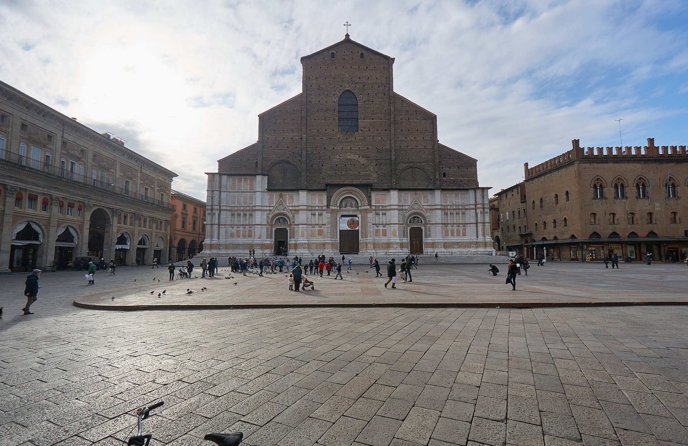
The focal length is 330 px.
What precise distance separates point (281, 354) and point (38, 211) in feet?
110

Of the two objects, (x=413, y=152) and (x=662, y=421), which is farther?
(x=413, y=152)

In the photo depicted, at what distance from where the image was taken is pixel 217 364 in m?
4.80

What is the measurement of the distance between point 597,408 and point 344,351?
3.28m

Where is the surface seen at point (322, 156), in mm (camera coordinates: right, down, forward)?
(-2680, -8336, 41688)

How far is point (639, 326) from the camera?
7.13 meters

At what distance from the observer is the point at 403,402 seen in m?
3.55

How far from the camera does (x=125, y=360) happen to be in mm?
5047

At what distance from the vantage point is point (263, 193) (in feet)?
134

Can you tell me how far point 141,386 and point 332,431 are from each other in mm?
2587

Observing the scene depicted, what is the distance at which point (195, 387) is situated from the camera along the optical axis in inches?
156

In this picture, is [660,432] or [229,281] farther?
[229,281]

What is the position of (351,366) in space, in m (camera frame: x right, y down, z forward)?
(0.11, 2.01, 4.63)

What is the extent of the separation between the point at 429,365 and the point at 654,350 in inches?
153

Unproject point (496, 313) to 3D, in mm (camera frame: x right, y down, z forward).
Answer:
(4134, 2471, 9023)

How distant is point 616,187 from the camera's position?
44.0 metres

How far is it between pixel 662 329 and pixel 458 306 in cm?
458

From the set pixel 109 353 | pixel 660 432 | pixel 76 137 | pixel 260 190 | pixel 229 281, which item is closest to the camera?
pixel 660 432

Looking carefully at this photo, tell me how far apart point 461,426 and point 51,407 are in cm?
419

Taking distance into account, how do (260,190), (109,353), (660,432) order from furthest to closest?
1. (260,190)
2. (109,353)
3. (660,432)

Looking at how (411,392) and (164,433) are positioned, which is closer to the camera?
(164,433)

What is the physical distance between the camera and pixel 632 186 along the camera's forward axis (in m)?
44.1

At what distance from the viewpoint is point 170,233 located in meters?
50.4
